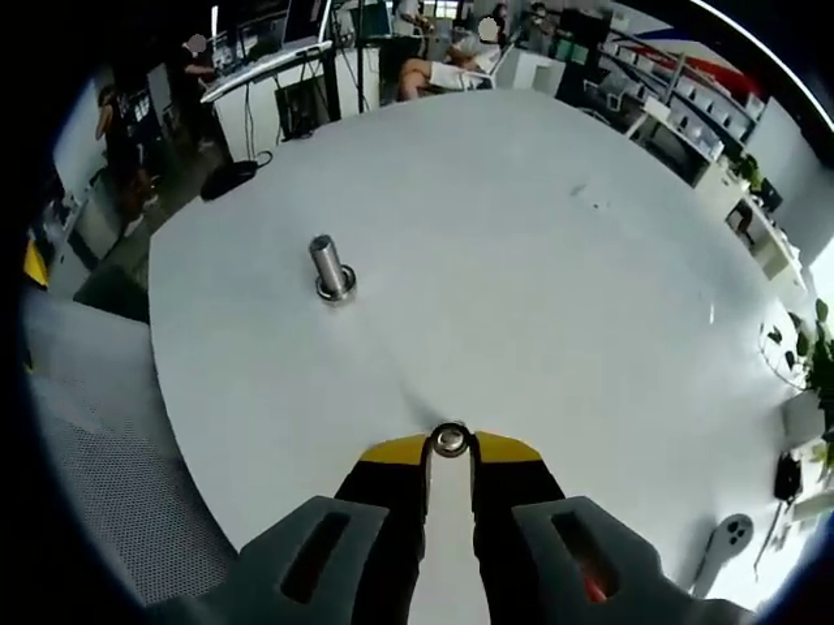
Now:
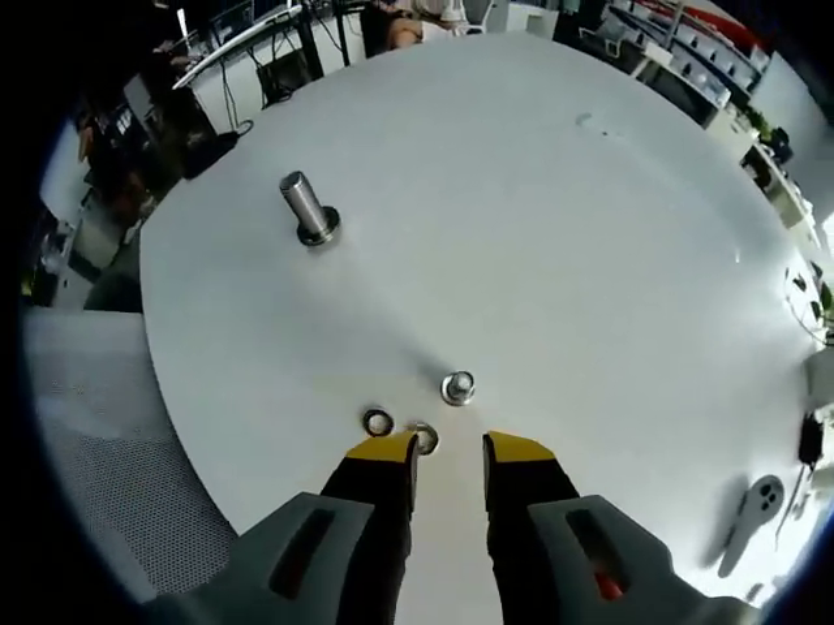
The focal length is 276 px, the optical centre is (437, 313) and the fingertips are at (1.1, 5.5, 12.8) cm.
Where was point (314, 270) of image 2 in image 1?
[329, 324]
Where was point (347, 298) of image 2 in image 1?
[358, 352]
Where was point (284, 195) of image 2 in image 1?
[312, 255]
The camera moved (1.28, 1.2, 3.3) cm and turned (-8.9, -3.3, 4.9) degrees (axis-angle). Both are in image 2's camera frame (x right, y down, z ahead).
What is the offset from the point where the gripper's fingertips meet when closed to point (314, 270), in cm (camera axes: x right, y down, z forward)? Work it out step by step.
Match in image 1: (329, 324)
Lens distortion: too large to triangulate
Depth by eye ≈ 18.6 cm
Right of the camera ≈ -9.0 cm
Down from the camera ≈ -3.2 cm
From the fingertips = (right, down, depth) - fingertips = (-9.0, -3.2, 18.6) - (1.1, 5.5, 12.8) = (-10.1, -8.7, 5.8) cm
Between the fingers? no
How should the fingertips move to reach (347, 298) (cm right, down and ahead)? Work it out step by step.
Match in image 1: (358, 352)
Lens distortion: small
Corrected for the turn = (358, 352) rotated by (8.9, 3.3, -4.9) degrees = (377, 314)
Disparity in x = 377 - 347 = 30 px
Pixels from centre = 377 - 437 = -60 px
Depth = (focal length · move right - pixels from centre · move ahead) / disparity = (276 · 1.28 - (-60) · 3.3) / 30 = (353.28 - (-198)) / 30 = 551.28 / 30 = 18.4 cm
Right of the camera ≈ -6.3 cm
Down from the camera ≈ -1.0 cm
From the fingertips = (right, down, depth) - fingertips = (-6.3, -1.0, 18.4) - (1.1, 5.5, 12.8) = (-7.4, -6.5, 5.6) cm
Between the fingers? no
